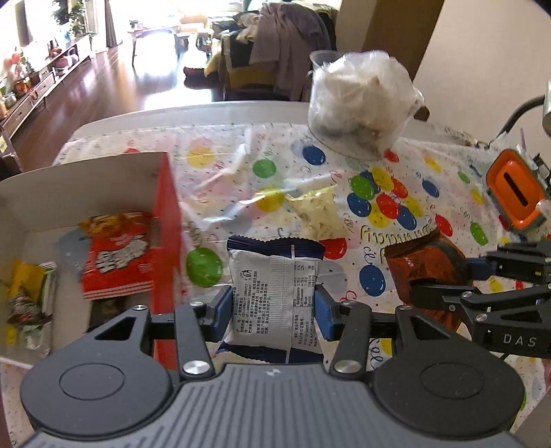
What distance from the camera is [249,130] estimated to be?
0.46 m

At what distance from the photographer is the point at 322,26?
138.6 centimetres

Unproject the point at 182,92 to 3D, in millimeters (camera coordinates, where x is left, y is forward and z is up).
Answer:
(835, 2045, 1265)

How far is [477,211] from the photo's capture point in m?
0.44

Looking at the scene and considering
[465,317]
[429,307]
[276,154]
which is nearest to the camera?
[465,317]

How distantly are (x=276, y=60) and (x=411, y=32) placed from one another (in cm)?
137.0

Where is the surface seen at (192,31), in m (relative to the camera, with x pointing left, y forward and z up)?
(1.183, 2.846, 2.936)

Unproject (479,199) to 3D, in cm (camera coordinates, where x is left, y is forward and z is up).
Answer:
(-49.3, 46.7, 7.3)

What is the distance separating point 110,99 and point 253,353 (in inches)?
108.00

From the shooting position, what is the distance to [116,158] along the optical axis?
9.24 inches

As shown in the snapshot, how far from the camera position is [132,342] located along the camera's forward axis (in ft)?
0.21

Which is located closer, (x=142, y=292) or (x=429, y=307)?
(x=429, y=307)

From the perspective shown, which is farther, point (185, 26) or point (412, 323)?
point (185, 26)

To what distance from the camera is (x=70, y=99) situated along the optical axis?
1.93 m

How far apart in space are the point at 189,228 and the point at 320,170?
0.23m

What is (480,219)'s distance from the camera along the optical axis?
426mm

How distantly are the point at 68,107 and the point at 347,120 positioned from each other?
2892 mm

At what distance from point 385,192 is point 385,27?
2.11 meters

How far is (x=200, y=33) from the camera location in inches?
110.06

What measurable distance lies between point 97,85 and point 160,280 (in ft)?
10.49

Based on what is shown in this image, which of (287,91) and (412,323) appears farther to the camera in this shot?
(287,91)

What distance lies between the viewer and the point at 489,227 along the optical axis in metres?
0.42

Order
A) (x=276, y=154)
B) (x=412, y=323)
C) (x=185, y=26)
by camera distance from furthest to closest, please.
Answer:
(x=185, y=26) → (x=276, y=154) → (x=412, y=323)
